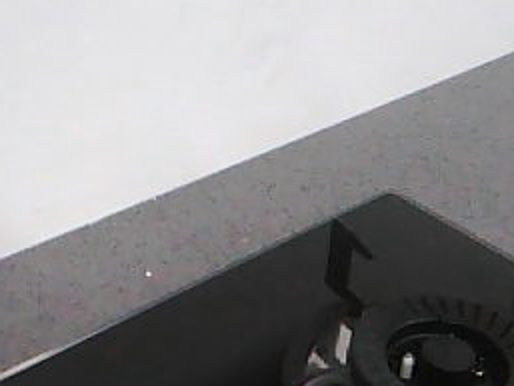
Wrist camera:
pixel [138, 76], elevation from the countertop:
10.3 cm
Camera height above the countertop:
38.8 cm
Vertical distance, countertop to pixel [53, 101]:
10.4 cm
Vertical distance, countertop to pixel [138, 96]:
8.9 cm
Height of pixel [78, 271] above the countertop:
0.0 cm
